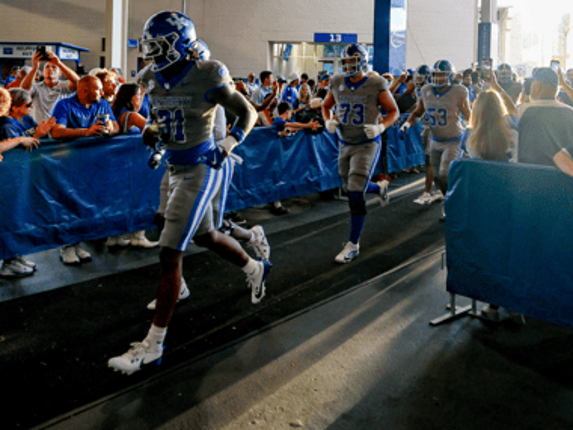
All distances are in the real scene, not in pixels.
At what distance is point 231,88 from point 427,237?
4287 millimetres

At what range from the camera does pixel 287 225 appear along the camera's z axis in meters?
8.01

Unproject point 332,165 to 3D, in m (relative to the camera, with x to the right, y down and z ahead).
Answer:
(0.81, -0.88, 9.93)

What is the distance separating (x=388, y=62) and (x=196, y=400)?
10895 mm

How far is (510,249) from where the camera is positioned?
411cm

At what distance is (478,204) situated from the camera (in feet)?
14.1

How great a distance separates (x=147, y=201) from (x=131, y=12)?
21530 mm

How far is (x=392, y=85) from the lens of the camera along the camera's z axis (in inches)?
464

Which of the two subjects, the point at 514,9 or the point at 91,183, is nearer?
the point at 91,183

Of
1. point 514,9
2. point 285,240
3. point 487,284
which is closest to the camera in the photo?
point 487,284

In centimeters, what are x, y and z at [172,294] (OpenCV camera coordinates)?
(-76, 53, 372)

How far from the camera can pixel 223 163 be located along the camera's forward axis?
407 cm

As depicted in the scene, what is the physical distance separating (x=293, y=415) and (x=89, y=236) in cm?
373

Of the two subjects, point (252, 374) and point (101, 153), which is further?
point (101, 153)

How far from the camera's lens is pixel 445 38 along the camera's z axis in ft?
82.9

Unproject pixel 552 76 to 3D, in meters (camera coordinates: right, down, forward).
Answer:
(2.15, -1.12, 4.62)

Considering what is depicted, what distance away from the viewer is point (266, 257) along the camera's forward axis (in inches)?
203

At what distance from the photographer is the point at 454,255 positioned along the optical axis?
4517mm

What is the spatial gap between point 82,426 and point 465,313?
3102mm

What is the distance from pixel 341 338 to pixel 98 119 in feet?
12.2

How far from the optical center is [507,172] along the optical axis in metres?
4.07

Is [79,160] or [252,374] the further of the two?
[79,160]

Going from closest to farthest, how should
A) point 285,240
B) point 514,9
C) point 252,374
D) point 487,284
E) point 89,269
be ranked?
point 252,374 < point 487,284 < point 89,269 < point 285,240 < point 514,9
